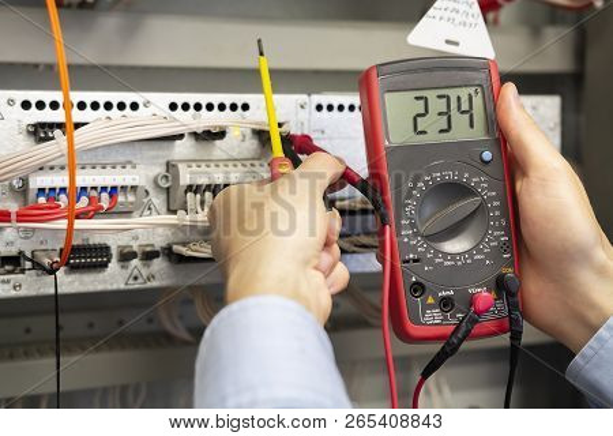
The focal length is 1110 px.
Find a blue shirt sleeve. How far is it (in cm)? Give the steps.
Location: (267, 359)
Edge pixels: (199, 350), (337, 368)
Size in pixels = √((337 − 199)² + (368 − 350)²) = 139 px
Actual size ≈ 8.4 cm
Depth = focal length × actual size / size in pixels = 1110 × 8.4 / 139 = 67.1 cm
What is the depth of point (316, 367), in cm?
67.0
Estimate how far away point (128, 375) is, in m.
0.953
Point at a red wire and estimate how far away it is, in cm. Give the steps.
Location: (387, 316)
Edge pixels: (383, 226), (393, 408)
Size in pixels = √((393 − 383)² + (408 − 226)²) = 182 px
Actual size ≈ 12.7 cm
Depth = focal length × actual size / size in pixels = 1110 × 12.7 / 182 = 77.5 cm
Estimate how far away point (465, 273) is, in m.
0.811
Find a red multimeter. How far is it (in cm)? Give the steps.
Location: (442, 191)
Edge pixels: (428, 60), (450, 333)
Size in pixels = √((450 − 428)² + (333 − 60)²) = 274 px
Actual size ≈ 20.1 cm
Depth = focal length × actual size / size in pixels = 1110 × 20.1 / 274 = 81.4 cm
